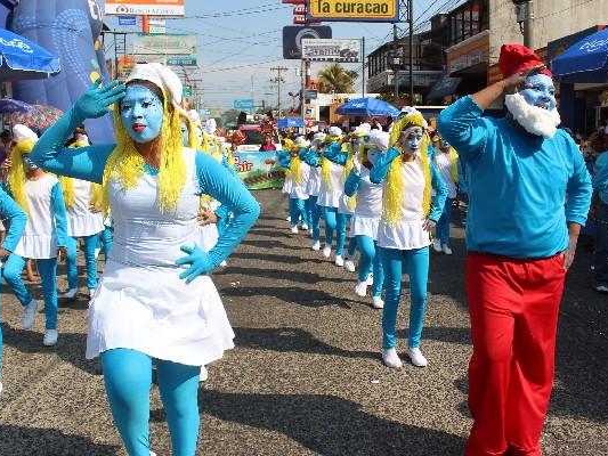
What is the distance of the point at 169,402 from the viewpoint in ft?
9.61

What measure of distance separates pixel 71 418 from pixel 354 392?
1843 mm

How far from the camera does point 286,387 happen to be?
466 centimetres

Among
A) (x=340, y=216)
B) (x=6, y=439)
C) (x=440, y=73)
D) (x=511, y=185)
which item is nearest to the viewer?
(x=511, y=185)

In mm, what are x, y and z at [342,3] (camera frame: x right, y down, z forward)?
(1787, -10324, 30299)

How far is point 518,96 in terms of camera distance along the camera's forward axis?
10.4ft

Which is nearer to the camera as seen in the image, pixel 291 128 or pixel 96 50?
pixel 96 50

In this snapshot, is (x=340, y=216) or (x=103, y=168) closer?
(x=103, y=168)

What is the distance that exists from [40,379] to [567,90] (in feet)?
54.6

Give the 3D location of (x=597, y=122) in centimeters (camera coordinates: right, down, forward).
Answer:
(791, -285, 1770)

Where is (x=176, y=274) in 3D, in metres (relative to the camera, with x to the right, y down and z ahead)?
(-0.55, 0.20, 2.84)

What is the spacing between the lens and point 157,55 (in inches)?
1222

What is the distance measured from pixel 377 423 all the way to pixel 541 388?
3.50ft

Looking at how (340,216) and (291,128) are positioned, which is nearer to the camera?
(340,216)

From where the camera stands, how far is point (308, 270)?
9.30m

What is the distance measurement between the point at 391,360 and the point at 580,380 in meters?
1.35

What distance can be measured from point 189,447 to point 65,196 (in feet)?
16.2

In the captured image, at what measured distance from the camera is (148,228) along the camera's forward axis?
282 cm

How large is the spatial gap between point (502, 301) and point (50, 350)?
13.1 feet

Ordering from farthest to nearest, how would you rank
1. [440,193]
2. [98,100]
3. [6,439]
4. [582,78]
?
[582,78], [440,193], [6,439], [98,100]

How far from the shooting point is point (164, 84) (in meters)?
2.86

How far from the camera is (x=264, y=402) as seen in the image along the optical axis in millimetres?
4362

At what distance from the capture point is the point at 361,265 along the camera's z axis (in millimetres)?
7530
